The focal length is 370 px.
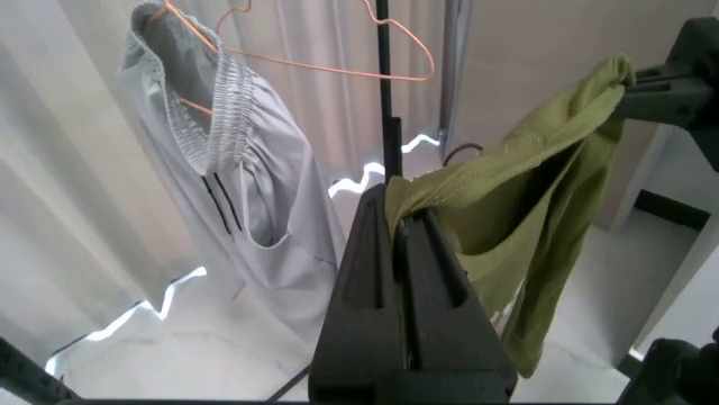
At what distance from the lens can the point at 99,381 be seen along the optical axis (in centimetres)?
117.1

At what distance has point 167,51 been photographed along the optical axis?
45.0 centimetres

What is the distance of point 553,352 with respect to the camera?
1.10 metres

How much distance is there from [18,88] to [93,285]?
65.0 cm

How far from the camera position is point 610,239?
1.40 metres

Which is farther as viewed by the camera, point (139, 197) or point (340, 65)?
point (340, 65)

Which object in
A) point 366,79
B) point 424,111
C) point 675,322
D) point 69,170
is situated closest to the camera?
point 675,322

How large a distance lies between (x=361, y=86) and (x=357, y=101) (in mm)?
70

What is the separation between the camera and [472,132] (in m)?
1.74

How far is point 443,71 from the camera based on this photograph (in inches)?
73.36

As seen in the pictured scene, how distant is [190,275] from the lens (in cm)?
145.1

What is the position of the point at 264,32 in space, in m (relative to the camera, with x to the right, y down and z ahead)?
(-0.296, -0.565, 1.205)

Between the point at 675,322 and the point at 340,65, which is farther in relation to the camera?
the point at 340,65

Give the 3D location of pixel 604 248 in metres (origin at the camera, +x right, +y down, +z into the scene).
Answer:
(0.942, 0.166, 1.369)

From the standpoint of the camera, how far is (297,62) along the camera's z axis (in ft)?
4.39

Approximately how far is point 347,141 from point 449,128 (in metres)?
0.53

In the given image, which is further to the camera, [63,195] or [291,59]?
[291,59]

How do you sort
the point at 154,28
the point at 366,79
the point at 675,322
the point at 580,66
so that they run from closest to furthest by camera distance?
1. the point at 154,28
2. the point at 675,322
3. the point at 580,66
4. the point at 366,79

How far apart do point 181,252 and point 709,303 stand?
153.8cm

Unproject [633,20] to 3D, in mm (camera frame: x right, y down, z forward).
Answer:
(846, -556, 1103)

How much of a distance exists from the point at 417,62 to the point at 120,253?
1464 millimetres

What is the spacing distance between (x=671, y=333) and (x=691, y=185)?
701 mm

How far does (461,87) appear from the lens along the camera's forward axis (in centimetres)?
167.5
